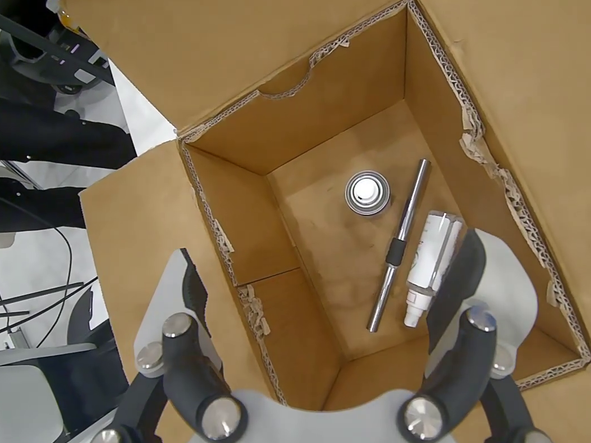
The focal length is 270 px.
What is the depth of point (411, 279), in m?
0.316
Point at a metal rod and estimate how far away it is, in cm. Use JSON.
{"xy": [399, 245], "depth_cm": 33.5}
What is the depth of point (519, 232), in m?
0.185
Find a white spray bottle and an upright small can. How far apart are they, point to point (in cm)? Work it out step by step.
White spray bottle: pixel (434, 262), depth ≈ 30.4 cm
Upright small can: pixel (367, 194), depth ≈ 25.4 cm
Offset across the image ≈ 10.7 cm
Depth offset = 30.4 - 25.4 = 5.0 cm
Straight-line distance = sqrt(offset across the image^2 + depth offset^2) = sqrt(10.7^2 + 5.0^2) = 11.8 cm
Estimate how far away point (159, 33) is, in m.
0.198
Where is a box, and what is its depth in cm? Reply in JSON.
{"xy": [517, 93], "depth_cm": 16.6}
